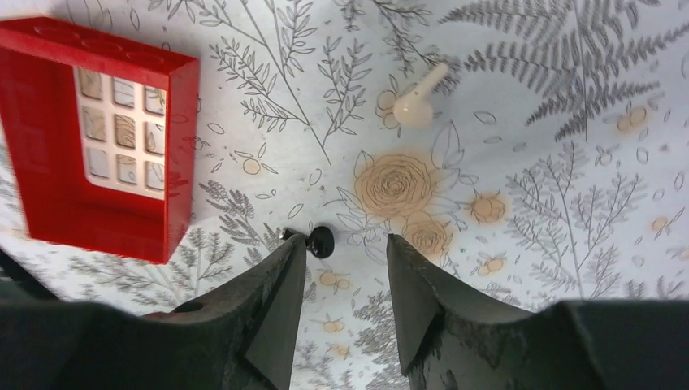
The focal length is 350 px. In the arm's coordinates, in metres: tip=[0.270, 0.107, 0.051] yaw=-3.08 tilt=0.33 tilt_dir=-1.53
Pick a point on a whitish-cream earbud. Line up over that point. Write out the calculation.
Whitish-cream earbud: at (412, 110)
Where the gripper would land: (346, 185)
Offset right in the image ≈ 0.030 m
Offset up in the image ≈ 0.046 m
Image right, in the arm's axes = (cos(yaw), sin(yaw)) = (cos(-3.08), sin(-3.08)) = (-0.998, -0.062)
Image up, in the arm's axes = (-sin(yaw), cos(yaw)) = (0.062, -0.998)
Move = offset right × image right + offset up × image up = 0.030 × (-0.998, -0.062) + 0.046 × (0.062, -0.998) = (-0.027, -0.048) m
Goal = tip + move = (0.270, 0.107) + (-0.027, -0.048) = (0.243, 0.059) m
Length of the move = √((-0.027)² + (-0.048)²) = 0.055 m
Lined up already (within 0.02 m)? 0.055 ≥ 0.02, so no
